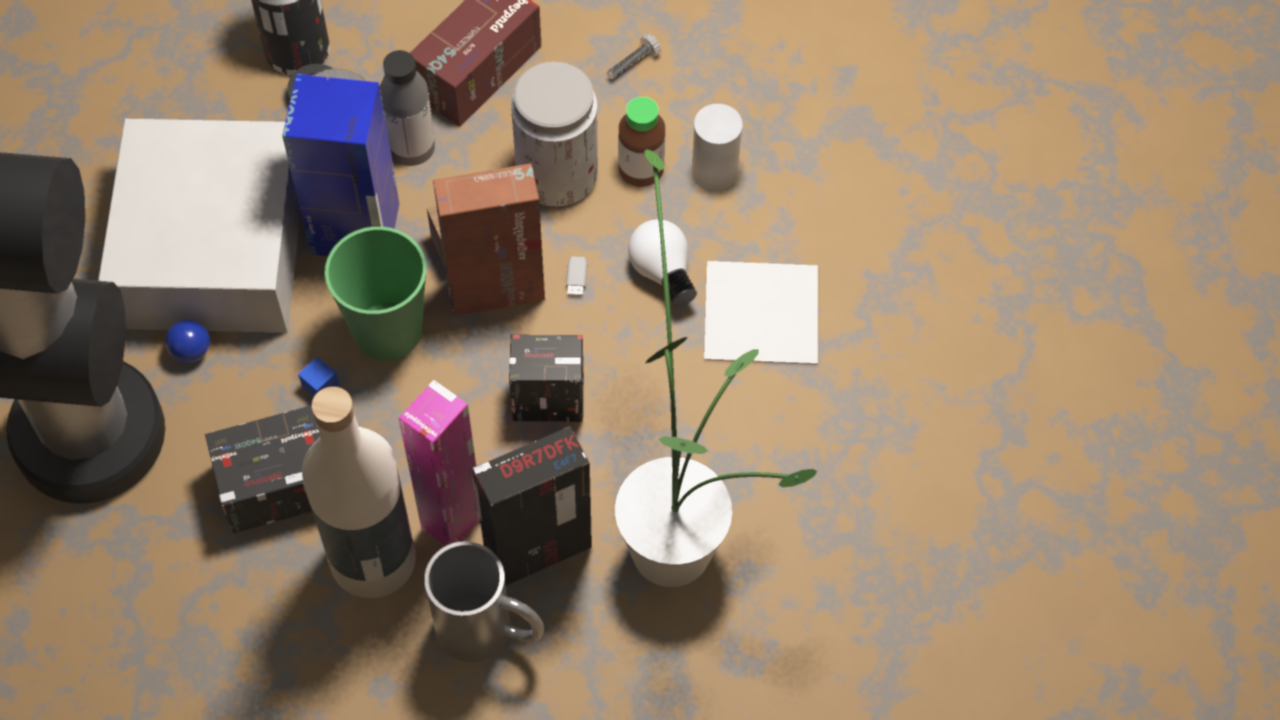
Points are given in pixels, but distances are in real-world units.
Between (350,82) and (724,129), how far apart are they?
358 millimetres

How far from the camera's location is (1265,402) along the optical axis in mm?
1926

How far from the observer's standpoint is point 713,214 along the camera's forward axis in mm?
2016

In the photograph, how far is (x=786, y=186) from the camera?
6.665 ft

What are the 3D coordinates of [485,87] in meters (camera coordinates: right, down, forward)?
(-0.152, -0.269, 2.054)

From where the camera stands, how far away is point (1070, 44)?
211.5 cm

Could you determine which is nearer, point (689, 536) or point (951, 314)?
point (689, 536)

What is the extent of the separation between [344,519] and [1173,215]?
0.872 metres

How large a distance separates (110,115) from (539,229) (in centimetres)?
49.7

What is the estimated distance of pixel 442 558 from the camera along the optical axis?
173.6 cm

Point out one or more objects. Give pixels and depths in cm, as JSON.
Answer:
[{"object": "tile", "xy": [762, 312], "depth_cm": 196.1}, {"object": "box", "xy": [339, 158], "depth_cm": 183.3}]

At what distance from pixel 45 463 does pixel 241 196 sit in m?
0.300

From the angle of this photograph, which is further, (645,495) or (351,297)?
(351,297)

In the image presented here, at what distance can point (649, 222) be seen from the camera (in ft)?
6.407

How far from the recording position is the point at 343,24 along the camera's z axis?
2118 millimetres

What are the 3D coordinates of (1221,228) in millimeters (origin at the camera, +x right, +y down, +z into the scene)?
(562, -127, 2014)

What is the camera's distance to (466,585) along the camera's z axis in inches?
71.18

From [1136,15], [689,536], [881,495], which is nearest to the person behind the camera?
[689,536]
